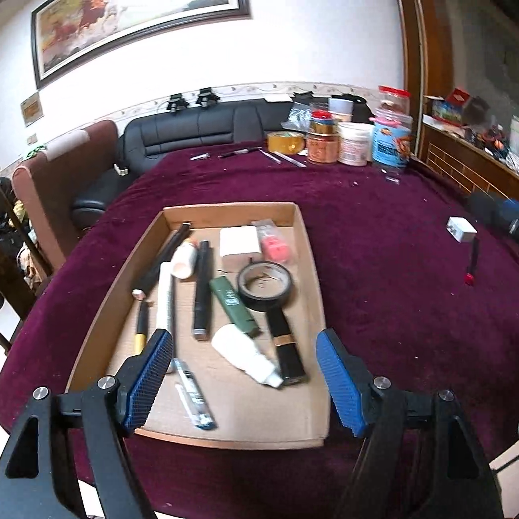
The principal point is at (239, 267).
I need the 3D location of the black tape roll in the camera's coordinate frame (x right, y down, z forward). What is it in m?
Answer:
(0.019, -0.001, 0.267)
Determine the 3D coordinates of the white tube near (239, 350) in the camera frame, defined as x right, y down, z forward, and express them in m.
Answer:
(-0.002, 0.062, 0.184)
